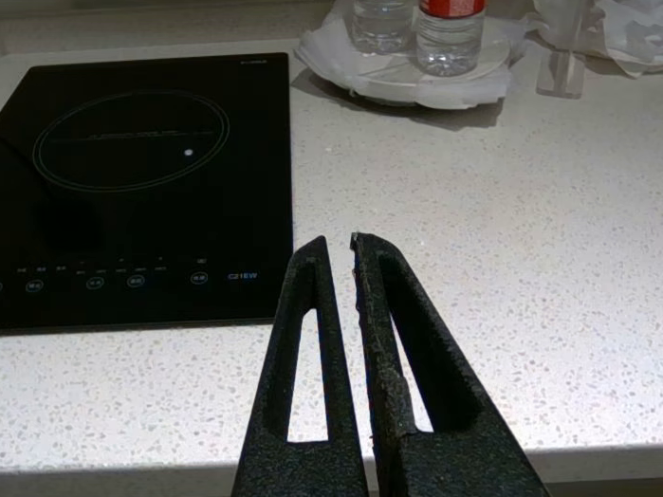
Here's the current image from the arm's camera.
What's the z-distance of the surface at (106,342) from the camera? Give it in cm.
approx. 40.8 centimetres
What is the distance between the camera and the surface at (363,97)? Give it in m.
approx. 0.660 metres
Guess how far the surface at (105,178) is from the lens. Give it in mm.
approx. 543 millimetres
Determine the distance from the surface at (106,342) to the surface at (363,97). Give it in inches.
approx. 15.2 inches
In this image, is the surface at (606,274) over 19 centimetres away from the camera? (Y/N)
Y
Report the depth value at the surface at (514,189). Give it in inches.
approx. 21.1 inches
